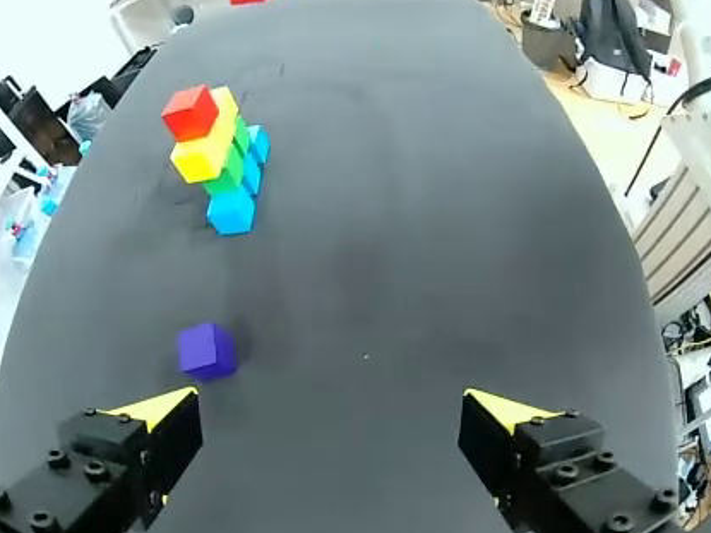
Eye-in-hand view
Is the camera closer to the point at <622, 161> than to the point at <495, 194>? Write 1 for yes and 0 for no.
0
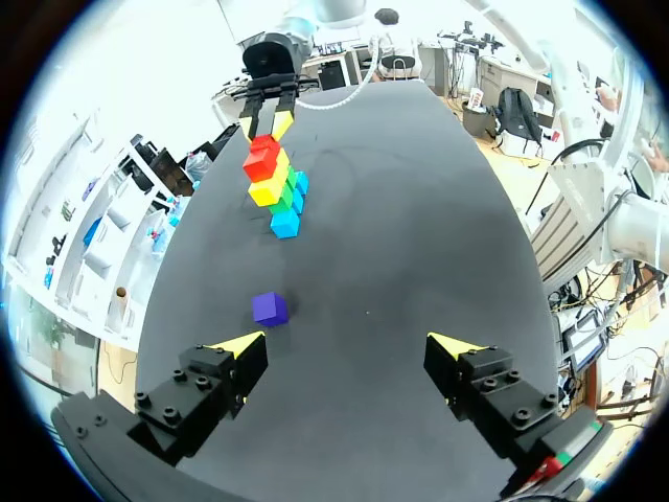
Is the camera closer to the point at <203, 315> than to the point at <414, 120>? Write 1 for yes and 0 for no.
1
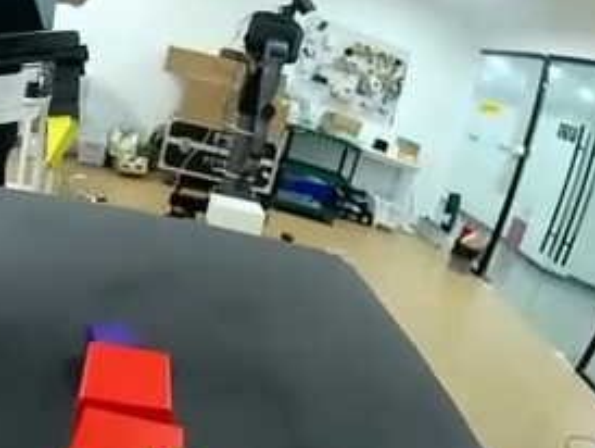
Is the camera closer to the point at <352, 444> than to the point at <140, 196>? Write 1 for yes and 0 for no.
1
